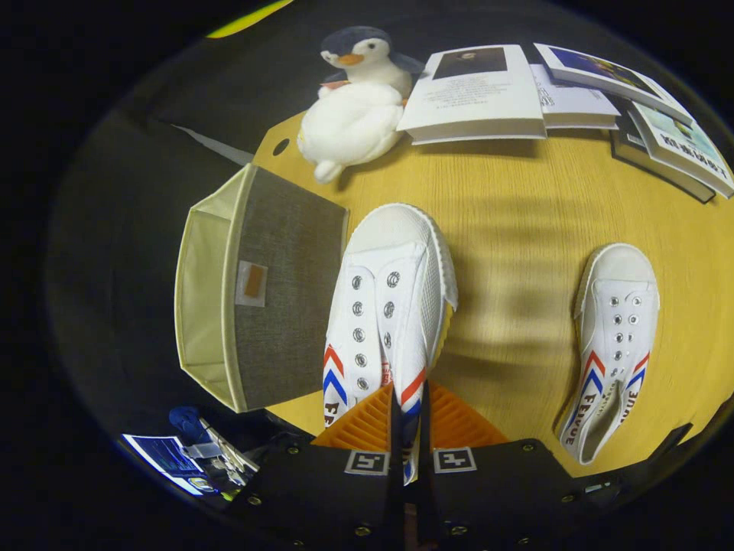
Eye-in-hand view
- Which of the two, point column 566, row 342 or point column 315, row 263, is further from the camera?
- Point column 315, row 263 is the farther one.
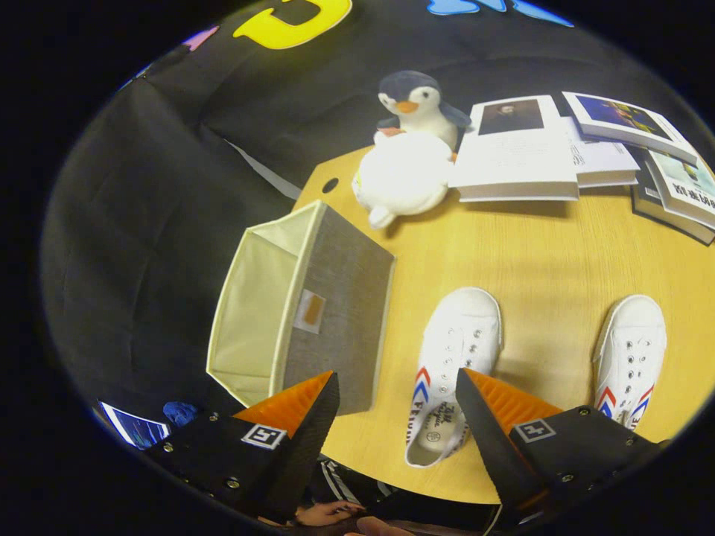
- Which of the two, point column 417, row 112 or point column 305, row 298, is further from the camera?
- Point column 417, row 112 is the farther one.
